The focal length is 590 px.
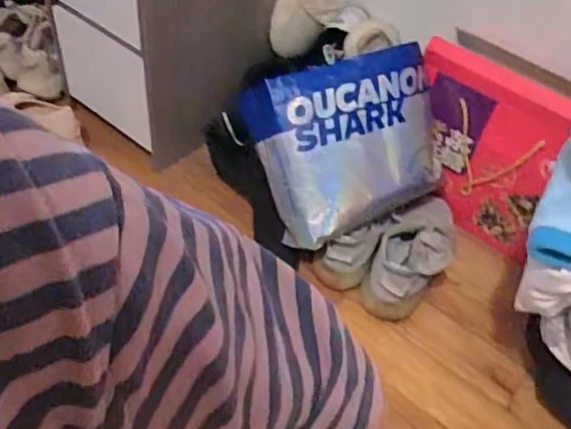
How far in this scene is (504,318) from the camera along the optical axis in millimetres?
980

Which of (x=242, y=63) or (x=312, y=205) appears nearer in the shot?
(x=312, y=205)

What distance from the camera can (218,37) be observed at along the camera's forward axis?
121.3 centimetres

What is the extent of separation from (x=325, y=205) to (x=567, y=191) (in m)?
0.377

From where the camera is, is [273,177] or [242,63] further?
[242,63]

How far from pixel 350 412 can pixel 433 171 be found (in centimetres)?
78.0

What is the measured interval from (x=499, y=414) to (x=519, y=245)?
0.310m

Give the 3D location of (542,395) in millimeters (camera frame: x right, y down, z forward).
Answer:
(395, 278, 903)

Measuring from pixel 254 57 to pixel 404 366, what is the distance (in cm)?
71.4

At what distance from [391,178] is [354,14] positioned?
1.285ft

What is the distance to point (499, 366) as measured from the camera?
935mm

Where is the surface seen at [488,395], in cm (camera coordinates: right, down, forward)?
(31.7, 28.3, 91.9)

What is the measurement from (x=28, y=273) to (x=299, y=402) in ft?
0.501

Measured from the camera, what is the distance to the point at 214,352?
214 millimetres

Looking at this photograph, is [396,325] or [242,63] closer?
[396,325]

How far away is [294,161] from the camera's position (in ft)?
3.077

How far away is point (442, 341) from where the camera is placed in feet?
3.229

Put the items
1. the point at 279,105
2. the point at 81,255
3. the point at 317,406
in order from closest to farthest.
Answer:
the point at 81,255 → the point at 317,406 → the point at 279,105

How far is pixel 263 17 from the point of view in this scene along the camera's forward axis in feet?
3.783

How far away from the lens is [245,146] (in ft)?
3.810

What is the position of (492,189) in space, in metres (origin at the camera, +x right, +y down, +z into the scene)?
(0.365, -0.043, 1.038)

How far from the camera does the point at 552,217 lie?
63.9cm

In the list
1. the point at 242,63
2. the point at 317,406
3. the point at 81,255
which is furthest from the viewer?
the point at 242,63
